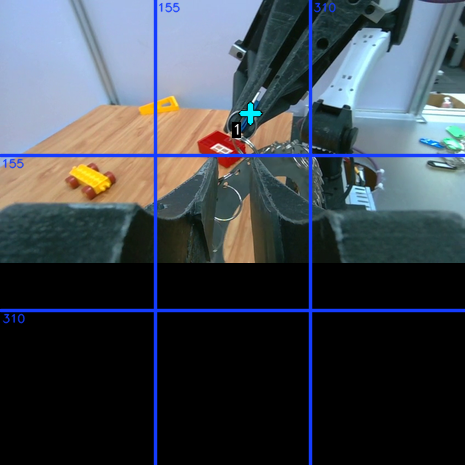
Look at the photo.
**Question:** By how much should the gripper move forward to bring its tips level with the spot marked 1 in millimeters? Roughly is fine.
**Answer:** 21mm.

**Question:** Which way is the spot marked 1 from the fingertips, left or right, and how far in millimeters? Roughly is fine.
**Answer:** Right 10mm.

